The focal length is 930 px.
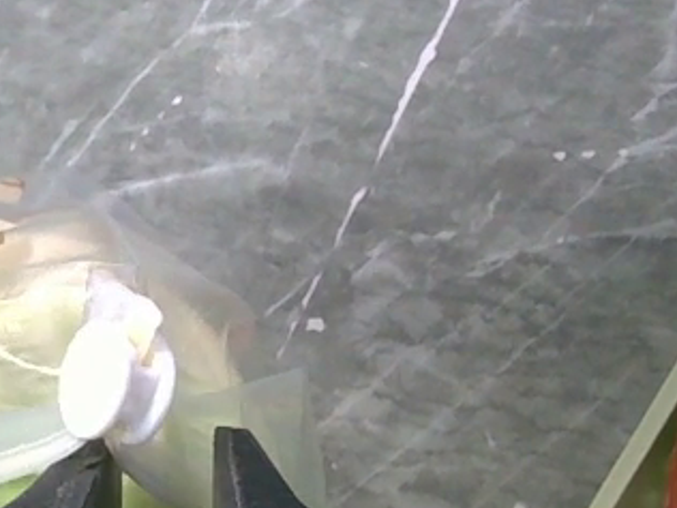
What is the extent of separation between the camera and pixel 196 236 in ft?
1.392

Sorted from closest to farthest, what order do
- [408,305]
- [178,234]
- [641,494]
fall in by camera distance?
[641,494], [408,305], [178,234]

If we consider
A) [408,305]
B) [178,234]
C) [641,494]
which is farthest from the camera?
[178,234]

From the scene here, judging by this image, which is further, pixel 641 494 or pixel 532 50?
pixel 532 50

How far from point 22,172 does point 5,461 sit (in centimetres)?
34.4

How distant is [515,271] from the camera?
0.395 meters

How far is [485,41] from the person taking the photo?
421 millimetres

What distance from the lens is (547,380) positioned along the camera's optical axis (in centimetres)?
38.3

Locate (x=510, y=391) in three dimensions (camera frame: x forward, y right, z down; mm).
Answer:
(384, 68, 56)

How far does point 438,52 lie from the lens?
0.424 meters

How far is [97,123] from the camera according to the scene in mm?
448

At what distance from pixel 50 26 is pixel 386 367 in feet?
0.798

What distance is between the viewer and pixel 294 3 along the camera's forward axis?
0.443 m

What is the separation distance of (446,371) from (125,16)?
0.766 feet

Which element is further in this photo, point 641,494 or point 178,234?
point 178,234

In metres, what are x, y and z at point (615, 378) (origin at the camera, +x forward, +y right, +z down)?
(0.378, 0.106, 0.049)

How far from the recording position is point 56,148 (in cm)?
44.9

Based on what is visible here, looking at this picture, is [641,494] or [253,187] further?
[253,187]

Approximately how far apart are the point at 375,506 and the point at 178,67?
22.3 cm

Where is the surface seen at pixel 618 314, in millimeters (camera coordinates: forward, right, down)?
(384, 108, 24)

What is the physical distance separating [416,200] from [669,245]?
10.1cm

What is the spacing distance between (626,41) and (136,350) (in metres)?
0.321

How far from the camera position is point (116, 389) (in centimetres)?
13.6
